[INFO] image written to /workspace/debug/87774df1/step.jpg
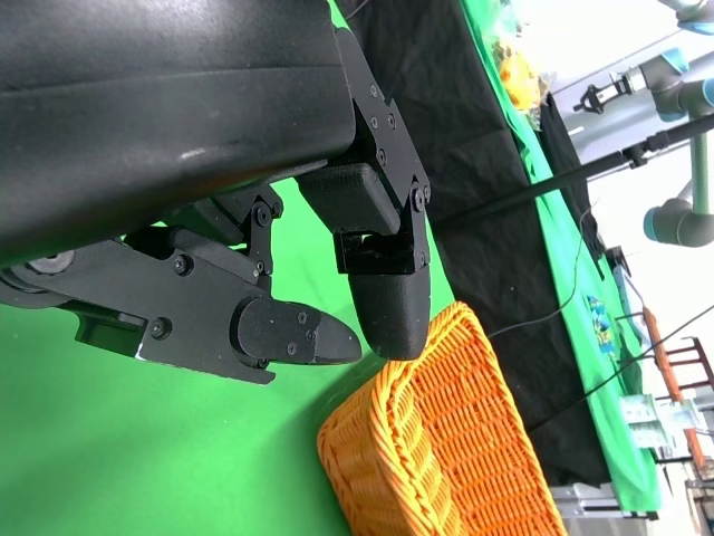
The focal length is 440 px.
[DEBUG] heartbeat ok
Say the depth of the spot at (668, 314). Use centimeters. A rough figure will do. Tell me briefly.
I'd estimate 176 centimeters.
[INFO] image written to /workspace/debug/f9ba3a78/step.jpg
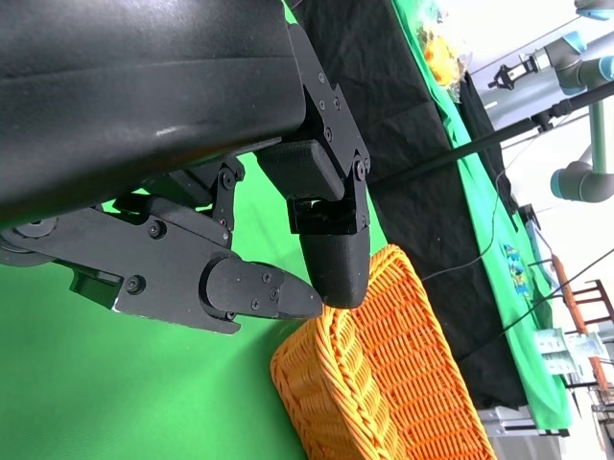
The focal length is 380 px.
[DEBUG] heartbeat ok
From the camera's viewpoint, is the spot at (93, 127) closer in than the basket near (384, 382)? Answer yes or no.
yes
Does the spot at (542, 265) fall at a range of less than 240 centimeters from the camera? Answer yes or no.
yes
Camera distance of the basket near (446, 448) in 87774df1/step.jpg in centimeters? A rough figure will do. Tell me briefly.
40 centimeters or so.
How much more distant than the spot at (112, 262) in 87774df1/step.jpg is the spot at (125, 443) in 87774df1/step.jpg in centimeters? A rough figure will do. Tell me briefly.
Roughly 13 centimeters.
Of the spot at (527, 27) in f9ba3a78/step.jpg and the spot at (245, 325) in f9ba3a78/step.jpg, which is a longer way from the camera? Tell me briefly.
My answer is the spot at (527, 27) in f9ba3a78/step.jpg.
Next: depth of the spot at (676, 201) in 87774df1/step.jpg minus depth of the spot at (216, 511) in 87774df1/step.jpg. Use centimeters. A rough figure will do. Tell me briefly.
Looks like 106 centimeters.
